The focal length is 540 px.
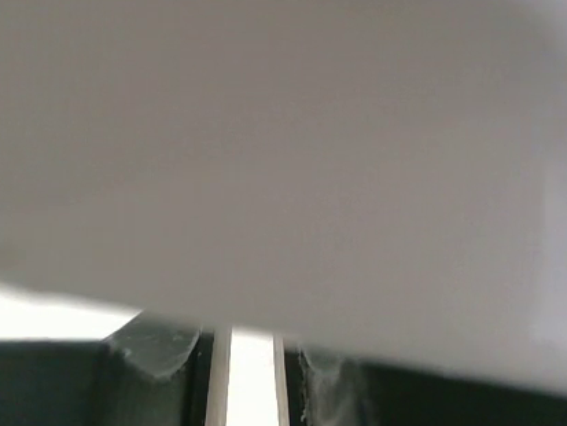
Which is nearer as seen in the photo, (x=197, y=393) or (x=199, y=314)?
(x=197, y=393)

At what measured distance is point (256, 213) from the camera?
0.233 metres

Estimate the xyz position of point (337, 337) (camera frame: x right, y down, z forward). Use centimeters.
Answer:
(0.8, 1.8, 8.2)

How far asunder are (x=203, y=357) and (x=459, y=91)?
0.180 meters

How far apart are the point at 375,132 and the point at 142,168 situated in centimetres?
9.6

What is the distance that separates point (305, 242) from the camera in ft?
0.811

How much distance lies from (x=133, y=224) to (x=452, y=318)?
172mm

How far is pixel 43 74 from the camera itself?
179mm

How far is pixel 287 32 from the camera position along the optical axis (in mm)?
191

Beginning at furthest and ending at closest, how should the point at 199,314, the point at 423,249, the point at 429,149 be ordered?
the point at 423,249 > the point at 429,149 > the point at 199,314

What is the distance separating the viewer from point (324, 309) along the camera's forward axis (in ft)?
0.313

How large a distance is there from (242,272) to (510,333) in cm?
15.8

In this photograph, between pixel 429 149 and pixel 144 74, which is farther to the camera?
pixel 429 149

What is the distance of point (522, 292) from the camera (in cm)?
29.1

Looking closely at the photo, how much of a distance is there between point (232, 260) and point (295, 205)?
0.123ft

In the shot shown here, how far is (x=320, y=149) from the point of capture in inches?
8.76

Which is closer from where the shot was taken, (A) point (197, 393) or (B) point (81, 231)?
(A) point (197, 393)

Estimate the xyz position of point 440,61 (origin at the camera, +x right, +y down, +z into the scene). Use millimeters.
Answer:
(61, -60, 212)

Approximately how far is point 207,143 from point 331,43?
6.0cm

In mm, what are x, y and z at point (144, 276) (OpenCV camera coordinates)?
(-62, 28, 241)

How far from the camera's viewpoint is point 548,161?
24.9 cm

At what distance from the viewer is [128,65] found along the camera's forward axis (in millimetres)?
184

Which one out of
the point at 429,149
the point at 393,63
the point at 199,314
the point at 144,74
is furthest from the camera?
the point at 429,149
